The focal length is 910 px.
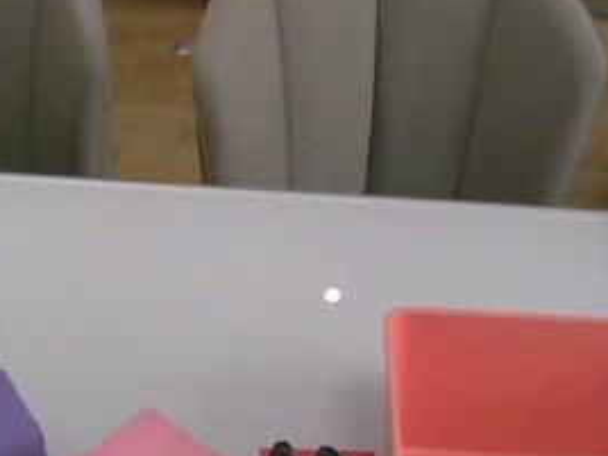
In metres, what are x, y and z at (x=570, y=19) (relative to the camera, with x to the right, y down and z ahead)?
(0.293, -0.230, 1.040)

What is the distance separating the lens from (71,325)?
639mm

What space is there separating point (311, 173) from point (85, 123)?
27.9 cm

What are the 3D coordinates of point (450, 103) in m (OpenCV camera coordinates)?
(0.172, -0.147, 1.103)

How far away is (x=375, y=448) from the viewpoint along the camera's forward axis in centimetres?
55.1

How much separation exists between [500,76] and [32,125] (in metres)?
0.561

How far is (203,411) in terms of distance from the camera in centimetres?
57.1

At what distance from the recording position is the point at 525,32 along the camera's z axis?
105.7cm

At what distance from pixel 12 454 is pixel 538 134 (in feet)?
2.575

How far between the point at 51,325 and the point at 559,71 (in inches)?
26.32

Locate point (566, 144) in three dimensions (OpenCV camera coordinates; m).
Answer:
(0.299, -0.095, 1.073)

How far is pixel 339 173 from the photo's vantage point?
3.682 feet

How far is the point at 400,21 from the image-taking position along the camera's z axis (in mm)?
1065

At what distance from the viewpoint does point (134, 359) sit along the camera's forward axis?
610 millimetres

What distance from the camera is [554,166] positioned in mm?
1086

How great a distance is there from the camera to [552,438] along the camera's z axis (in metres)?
0.541
